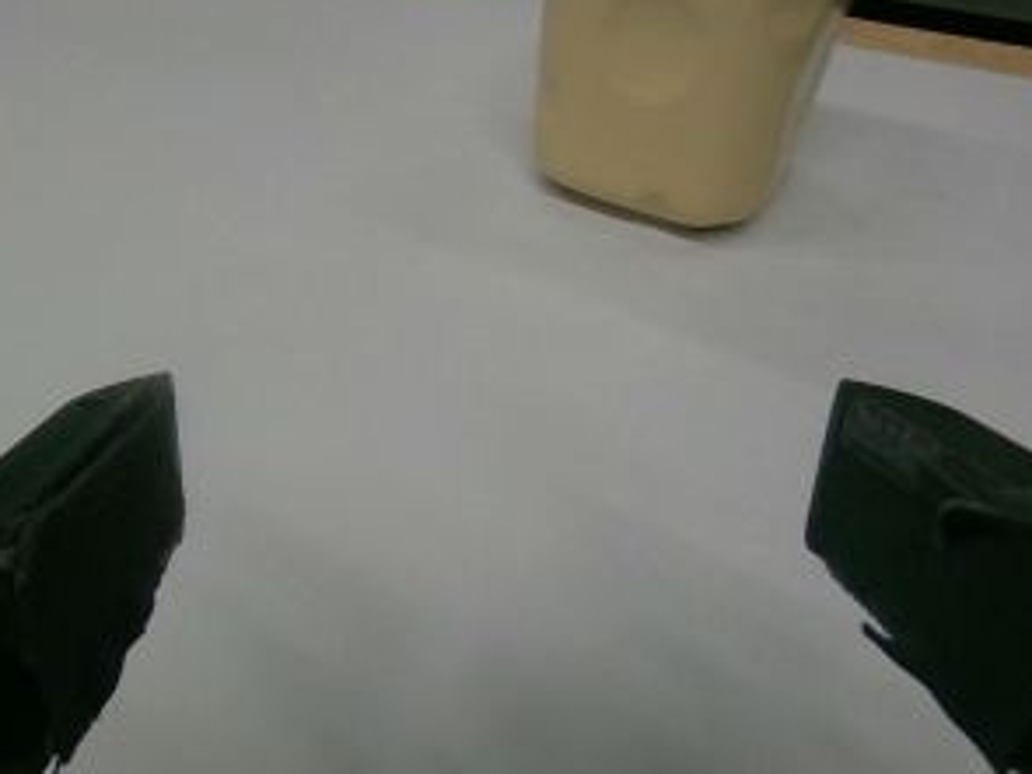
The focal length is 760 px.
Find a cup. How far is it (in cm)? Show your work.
Location: (683, 85)
Endpoints: (541, 80), (809, 98)
Size in the image = sqrt((809 - 541)^2 + (98 - 80)^2) = 269 px
True size: about 8.3 cm
Distance = focal length * true size / size in the image = 760 * 8.3 / 269 = 23.4 cm
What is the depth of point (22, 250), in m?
0.27
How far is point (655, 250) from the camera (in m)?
0.26
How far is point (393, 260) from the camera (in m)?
0.26
